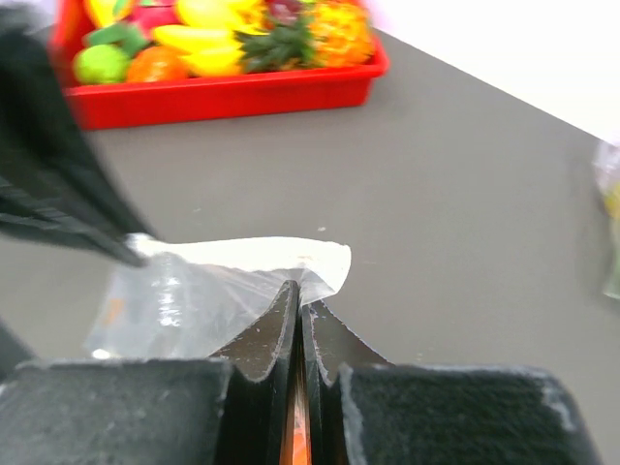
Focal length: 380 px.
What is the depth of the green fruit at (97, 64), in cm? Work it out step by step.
Physical size ≈ 6.9 cm
Endpoints: (74, 64), (129, 64)
Size in pixels = 129 − 74 = 55 px
Distance from the camera = focal length × physical size / size in pixels = 380 × 6.9 / 55 = 47.7 cm
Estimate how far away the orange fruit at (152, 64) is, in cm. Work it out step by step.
Physical size ≈ 6.9 cm
Endpoints: (131, 64), (184, 64)
Size in pixels = 184 − 131 = 53 px
Distance from the camera = focal length × physical size / size in pixels = 380 × 6.9 / 53 = 49.5 cm
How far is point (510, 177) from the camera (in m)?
0.53
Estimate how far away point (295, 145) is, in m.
0.53
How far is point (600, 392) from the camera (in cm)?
39.1
